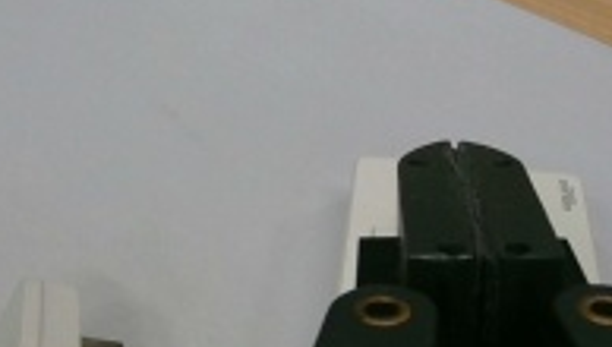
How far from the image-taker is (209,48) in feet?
1.106

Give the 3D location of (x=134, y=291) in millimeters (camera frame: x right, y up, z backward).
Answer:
(-58, -41, -246)

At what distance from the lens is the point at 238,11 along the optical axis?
0.358 metres

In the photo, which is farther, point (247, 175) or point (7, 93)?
point (7, 93)

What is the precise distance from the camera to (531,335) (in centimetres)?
7.6

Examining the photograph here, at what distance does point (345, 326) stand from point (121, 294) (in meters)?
0.191

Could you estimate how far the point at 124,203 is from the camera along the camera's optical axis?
10.76 inches

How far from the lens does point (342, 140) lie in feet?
0.963

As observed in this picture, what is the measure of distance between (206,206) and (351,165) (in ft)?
0.198

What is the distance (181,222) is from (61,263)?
0.043 meters

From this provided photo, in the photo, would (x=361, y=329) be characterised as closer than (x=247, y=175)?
Yes

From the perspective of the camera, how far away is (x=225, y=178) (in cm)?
28.0

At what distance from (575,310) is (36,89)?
11.56 inches

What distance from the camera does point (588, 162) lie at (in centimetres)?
28.2

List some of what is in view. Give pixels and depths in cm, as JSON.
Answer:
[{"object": "strip", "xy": [569, 206], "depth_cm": 23.4}, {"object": "plug", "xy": [42, 345], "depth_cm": 19.3}]

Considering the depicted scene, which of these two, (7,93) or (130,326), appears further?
(7,93)

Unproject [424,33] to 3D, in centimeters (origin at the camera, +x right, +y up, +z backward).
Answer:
(6.1, 7.2, -34.5)

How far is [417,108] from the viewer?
30.6 cm
